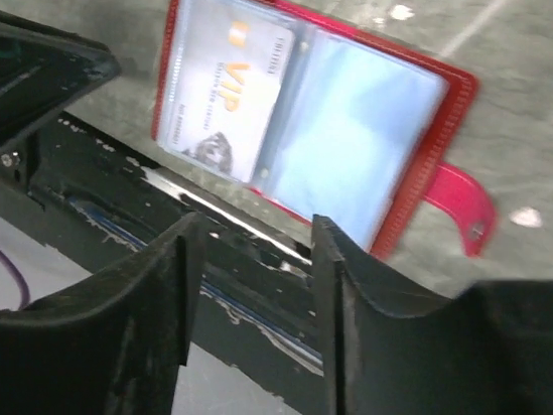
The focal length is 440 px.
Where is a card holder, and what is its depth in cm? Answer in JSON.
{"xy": [315, 113], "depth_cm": 21.2}
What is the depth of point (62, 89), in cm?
22.1
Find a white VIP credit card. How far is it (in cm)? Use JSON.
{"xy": [236, 43], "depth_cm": 21.4}
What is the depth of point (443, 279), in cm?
22.1
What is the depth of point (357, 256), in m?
0.102
